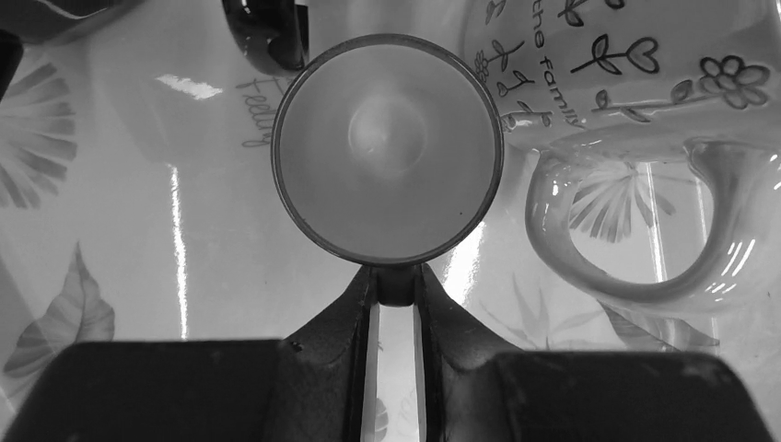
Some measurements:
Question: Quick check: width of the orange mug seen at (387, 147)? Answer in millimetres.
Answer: 64

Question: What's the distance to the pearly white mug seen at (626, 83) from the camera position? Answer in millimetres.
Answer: 88

